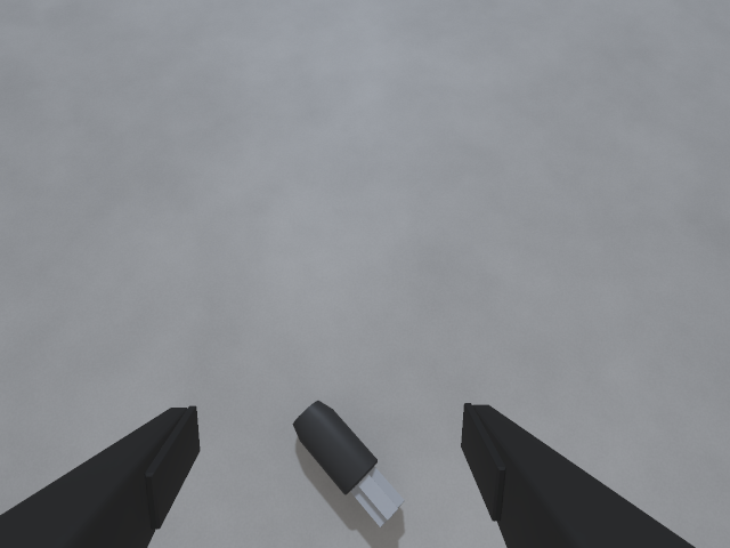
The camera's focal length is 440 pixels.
- How far is the plug at (347, 460) from me, looking through this camera?
- Around 149 millimetres.
- Determine the distance from the plug at (347, 460) to pixel (25, 136).
- I'd say 228 millimetres.
- In terms of distance to the camera, which is greater: pixel (678, 506) or pixel (299, 166)?
- It would be pixel (299, 166).
